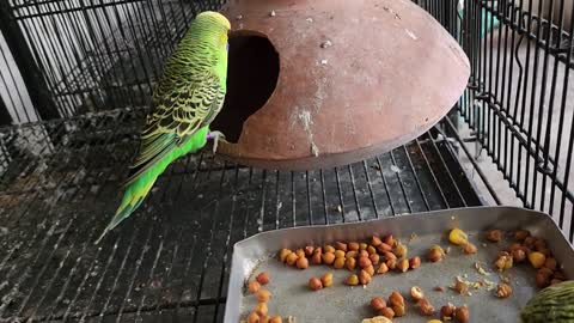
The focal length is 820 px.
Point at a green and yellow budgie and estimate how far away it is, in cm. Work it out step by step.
Pixel: (179, 109)
Edge pixels: (96, 243), (223, 16)
Span in the image = √((223 - 96)² + (243 - 16)²) = 260 px
Actual span ≈ 17.5 cm
Depth = focal length · actual span / span in the image = 820 · 17.5 / 260 = 55.2 cm
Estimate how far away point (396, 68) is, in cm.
53.5
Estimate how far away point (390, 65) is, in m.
0.535
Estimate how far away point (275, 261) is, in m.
0.580
